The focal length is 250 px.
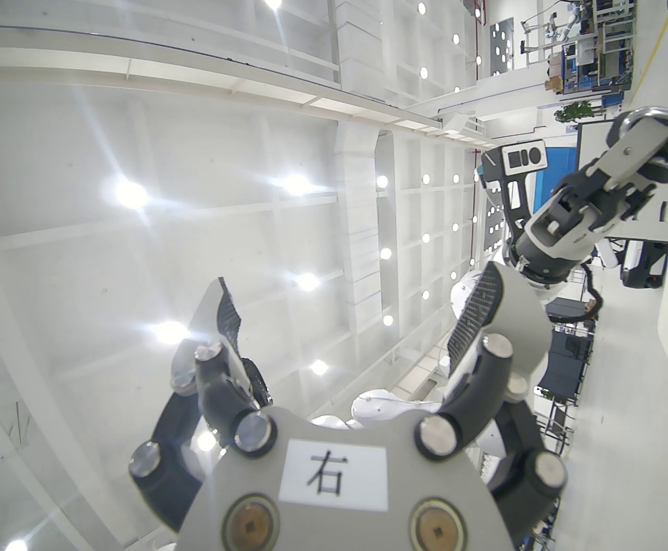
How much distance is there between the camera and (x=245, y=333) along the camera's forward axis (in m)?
2.854

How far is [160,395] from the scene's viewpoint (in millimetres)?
2404

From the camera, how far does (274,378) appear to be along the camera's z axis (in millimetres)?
3133
